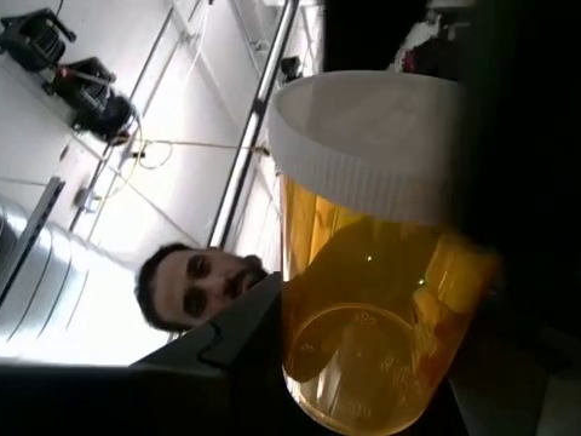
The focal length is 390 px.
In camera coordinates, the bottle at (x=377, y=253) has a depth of 71 mm.
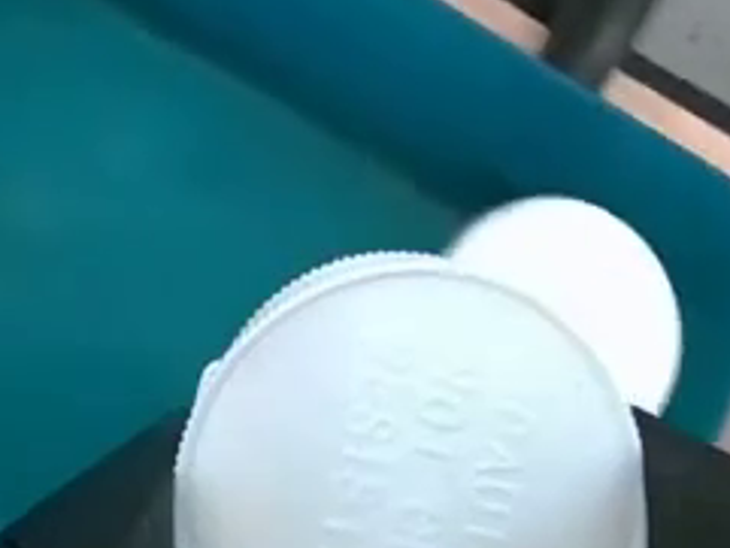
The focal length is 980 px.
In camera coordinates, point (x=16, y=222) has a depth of 207 mm.
